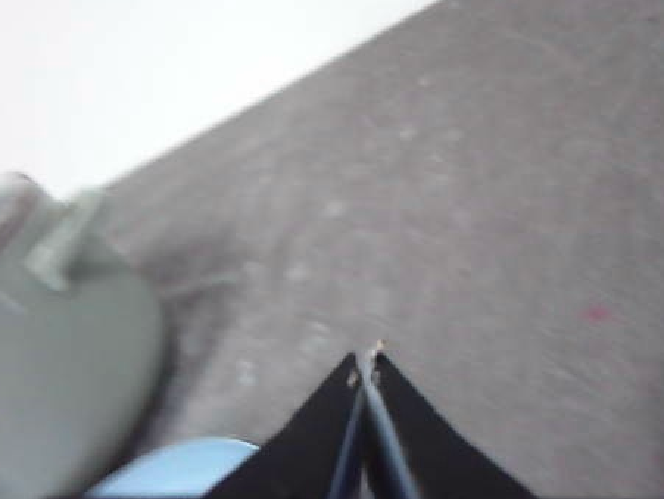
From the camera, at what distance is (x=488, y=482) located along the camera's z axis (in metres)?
0.08

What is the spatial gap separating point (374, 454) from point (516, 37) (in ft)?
1.59

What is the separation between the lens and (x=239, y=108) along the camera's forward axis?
0.81 metres

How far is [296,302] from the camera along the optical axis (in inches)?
16.48

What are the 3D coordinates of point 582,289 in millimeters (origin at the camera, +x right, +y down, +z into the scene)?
(111, 18, 290)

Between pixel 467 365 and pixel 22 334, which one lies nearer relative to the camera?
pixel 467 365

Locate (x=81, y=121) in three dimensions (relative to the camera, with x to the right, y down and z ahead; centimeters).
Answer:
(-30.8, -15.8, 83.7)

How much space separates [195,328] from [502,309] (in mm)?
238

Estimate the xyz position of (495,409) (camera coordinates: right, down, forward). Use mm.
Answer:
(67, 66, 271)

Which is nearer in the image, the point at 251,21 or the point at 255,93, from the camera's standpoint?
the point at 251,21

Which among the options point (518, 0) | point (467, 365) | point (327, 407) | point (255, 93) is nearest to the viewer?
point (327, 407)

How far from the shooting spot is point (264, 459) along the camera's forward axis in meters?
0.09

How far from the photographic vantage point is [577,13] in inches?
19.31

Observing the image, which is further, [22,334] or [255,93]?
[255,93]

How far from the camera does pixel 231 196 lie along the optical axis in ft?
2.02

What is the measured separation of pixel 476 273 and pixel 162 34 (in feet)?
1.81

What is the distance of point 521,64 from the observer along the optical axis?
482mm

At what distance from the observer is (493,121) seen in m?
0.45

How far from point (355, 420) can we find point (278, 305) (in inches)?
12.82

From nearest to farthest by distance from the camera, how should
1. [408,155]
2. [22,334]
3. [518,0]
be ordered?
1. [22,334]
2. [408,155]
3. [518,0]

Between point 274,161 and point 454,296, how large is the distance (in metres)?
0.33

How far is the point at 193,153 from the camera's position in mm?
786

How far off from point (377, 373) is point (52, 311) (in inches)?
11.28
